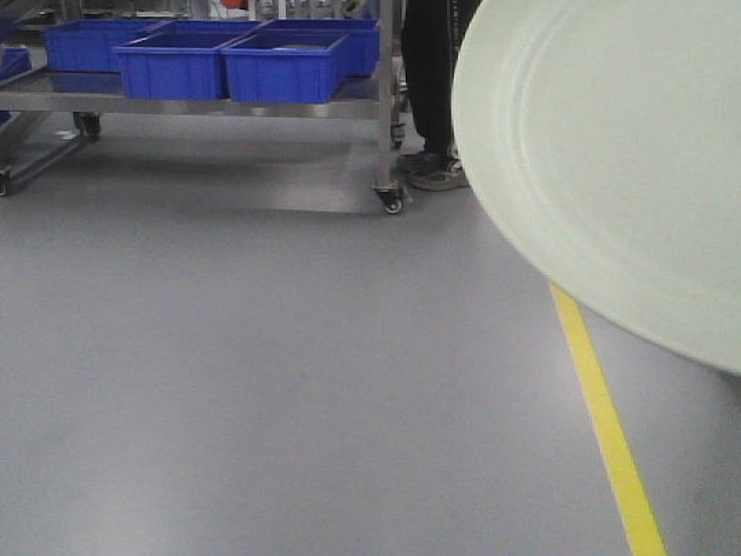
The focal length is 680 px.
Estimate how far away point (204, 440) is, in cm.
136.3
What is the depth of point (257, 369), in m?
1.584
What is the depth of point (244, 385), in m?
1.507
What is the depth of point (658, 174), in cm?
24.2
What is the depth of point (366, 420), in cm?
141.3
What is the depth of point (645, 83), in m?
0.263
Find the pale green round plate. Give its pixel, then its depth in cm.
(607, 84), 27.0 cm
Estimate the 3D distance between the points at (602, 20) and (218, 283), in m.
1.726
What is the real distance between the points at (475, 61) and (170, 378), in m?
1.404
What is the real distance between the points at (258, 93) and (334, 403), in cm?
112.1
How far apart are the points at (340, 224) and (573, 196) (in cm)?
202.5
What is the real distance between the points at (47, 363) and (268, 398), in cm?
55.9
